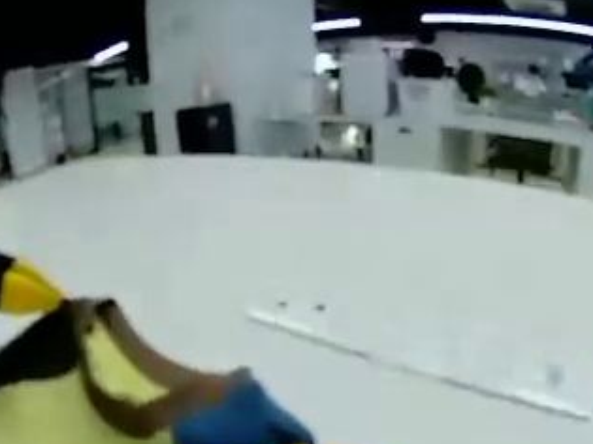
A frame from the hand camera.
Prompt: What distance separates point column 561, row 66 from the camera in centimetres?
Response: 478.4 centimeters.

Prompt: Estimate how far from the lens point column 262, row 100 is. In centimetres, please.
Response: 283.0 centimeters.

Prompt: Which of the two, point column 580, row 234 or point column 16, row 204, is further from the camera?
Response: Point column 16, row 204.

Prompt: Can you tell how far point column 10, row 247 is from the camera in centimetres?
Response: 57.2 centimeters.

Prompt: Which object has the greater depth, point column 462, row 143 or point column 125, row 311?
Response: Point column 462, row 143.

Prompt: How distant is point column 580, row 234 from point column 16, row 204 in centimetres?
Response: 130.4 centimeters.

